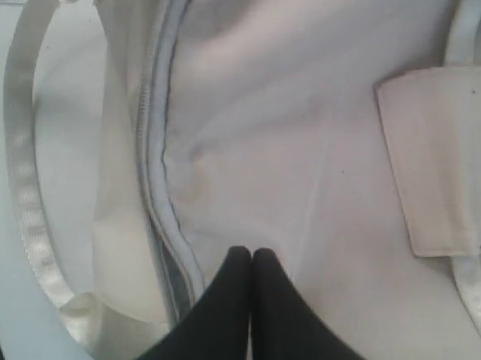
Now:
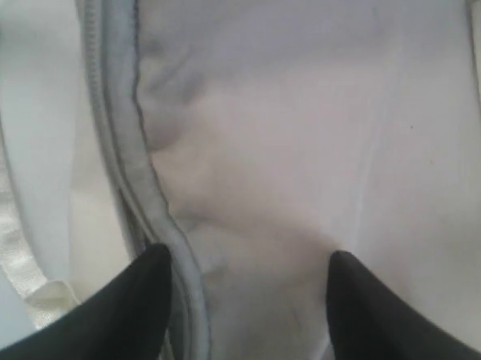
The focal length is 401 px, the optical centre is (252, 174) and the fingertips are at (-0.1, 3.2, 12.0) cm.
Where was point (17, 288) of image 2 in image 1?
[52, 300]
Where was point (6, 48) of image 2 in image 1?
[44, 112]
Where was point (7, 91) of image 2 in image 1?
[44, 146]
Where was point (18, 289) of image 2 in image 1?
[53, 301]
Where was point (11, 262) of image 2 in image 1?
[47, 280]
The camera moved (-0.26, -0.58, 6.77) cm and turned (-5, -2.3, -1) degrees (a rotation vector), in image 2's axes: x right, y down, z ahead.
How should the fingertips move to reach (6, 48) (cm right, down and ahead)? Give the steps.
In image 1: (44, 112)
Lens distortion: small
Corrected for the turn = (44, 112) rotated by (5, 2.3, 1) degrees = (62, 74)
Parallax in x = 62 - 6 = 56 px
Pixels from centre = 62 - 252 = -190 px
Depth = (focal length × move right - pixels from centre × move ahead) / parallax = (401 × (-0.26) - (-190) × 6.77) / 56 = (-104.26 - (-1286.3)) / 56 = 1182.04 / 56 = 21.1 cm
Right of the camera ≈ -12.7 cm
Down from the camera ≈ -6.6 cm
From the fingertips = (right, down, depth) - fingertips = (-12.7, -6.6, 21.1) - (-0.1, 3.2, 12.0) = (-12.6, -9.8, 9.1) cm
Would the fingertips close on that exact spot? no
